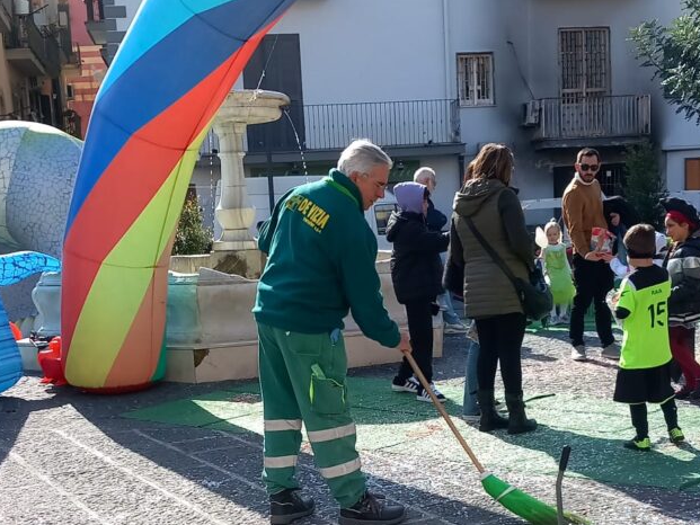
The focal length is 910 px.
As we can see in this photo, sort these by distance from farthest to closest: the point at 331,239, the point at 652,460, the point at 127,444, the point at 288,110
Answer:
the point at 288,110 → the point at 127,444 → the point at 652,460 → the point at 331,239

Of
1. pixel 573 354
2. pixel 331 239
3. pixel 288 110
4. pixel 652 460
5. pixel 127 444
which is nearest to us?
pixel 331 239

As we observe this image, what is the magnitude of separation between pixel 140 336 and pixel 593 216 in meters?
3.74

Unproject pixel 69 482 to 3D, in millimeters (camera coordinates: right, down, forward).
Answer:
(-1596, 1253, 5214)

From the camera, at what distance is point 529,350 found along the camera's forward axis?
868 cm

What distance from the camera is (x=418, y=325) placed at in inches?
264

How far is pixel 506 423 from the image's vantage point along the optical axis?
19.2 feet

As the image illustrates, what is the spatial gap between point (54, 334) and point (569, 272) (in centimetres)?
602

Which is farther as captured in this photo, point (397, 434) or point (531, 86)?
point (531, 86)

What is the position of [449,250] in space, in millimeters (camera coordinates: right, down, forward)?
(665, -79, 6125)

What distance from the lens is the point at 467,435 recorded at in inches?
227

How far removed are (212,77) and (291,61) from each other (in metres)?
17.6

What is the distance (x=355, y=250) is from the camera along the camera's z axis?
167 inches

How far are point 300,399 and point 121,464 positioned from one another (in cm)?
177

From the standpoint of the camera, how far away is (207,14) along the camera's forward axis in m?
5.84

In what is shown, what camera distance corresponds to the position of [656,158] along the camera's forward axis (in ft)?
78.2

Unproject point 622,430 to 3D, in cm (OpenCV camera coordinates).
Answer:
(170, 105, 568)

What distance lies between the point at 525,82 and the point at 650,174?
412cm

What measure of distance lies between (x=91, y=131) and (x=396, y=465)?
326 centimetres

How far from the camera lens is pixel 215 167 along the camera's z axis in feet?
71.5

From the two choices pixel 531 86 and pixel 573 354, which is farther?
pixel 531 86

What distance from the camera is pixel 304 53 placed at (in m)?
23.1

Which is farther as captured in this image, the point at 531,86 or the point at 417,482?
the point at 531,86
